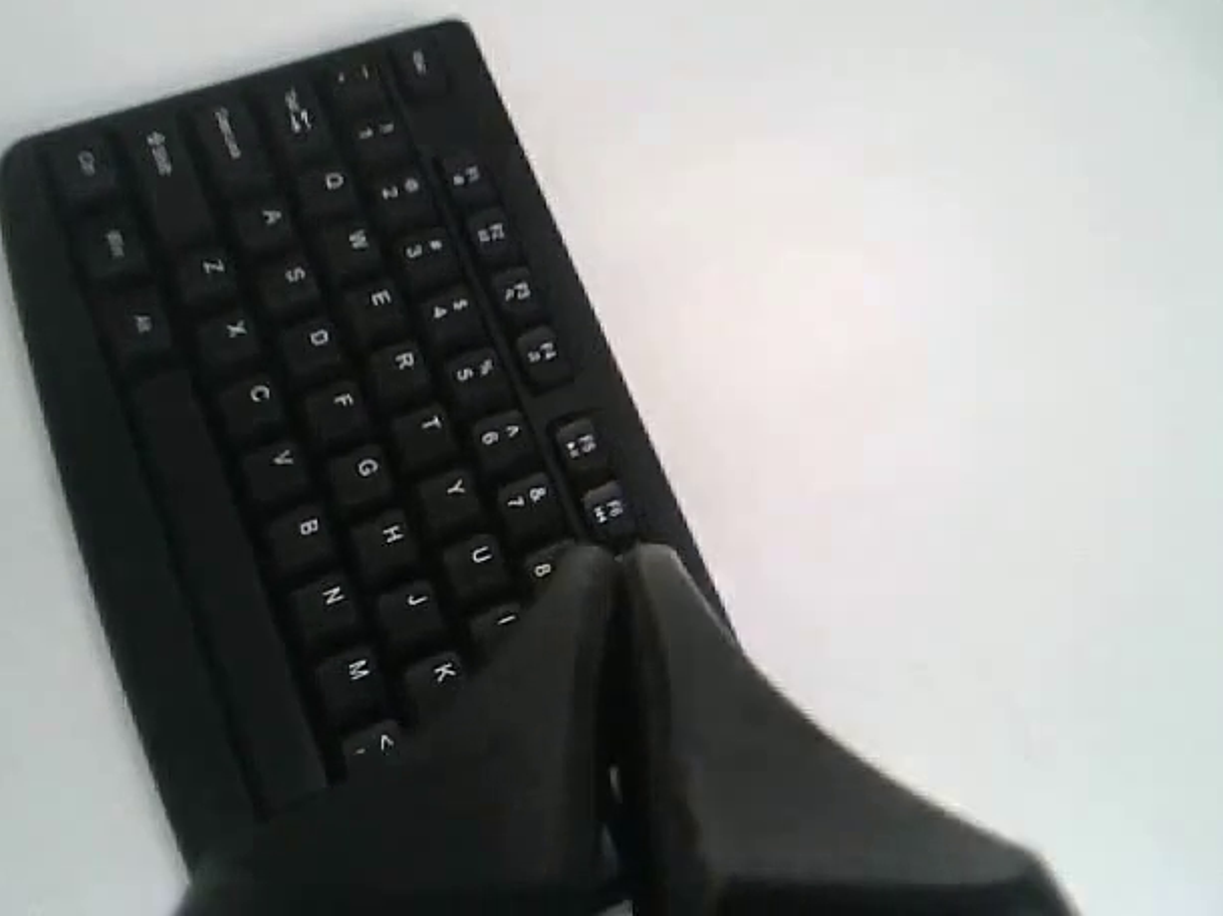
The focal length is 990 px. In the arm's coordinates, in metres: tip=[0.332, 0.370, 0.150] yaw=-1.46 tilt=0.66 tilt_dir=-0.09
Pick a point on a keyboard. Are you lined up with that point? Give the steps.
Keyboard: pixel (340, 414)
Going straight down, the gripper lands at: (512, 679)
Offset right in the image ≈ -0.048 m
Offset up in the image ≈ 0.065 m
Image right, in the arm's axes = (cos(yaw), sin(yaw)) = (cos(-1.46), sin(-1.46)) = (0.111, -0.994)
Image up, in the arm's axes = (-sin(yaw), cos(yaw)) = (0.994, 0.111)
Move = offset right × image right + offset up × image up = -0.048 × (0.111, -0.994) + 0.065 × (0.994, 0.111) = (0.059, 0.055) m
Goal = tip + move = (0.332, 0.370) + (0.059, 0.055) = (0.391, 0.425) m
Length of the move = √(0.059² + 0.055²) = 0.081 m
Lined up (within 0.02 m)? 0.081 ≥ 0.02, so no
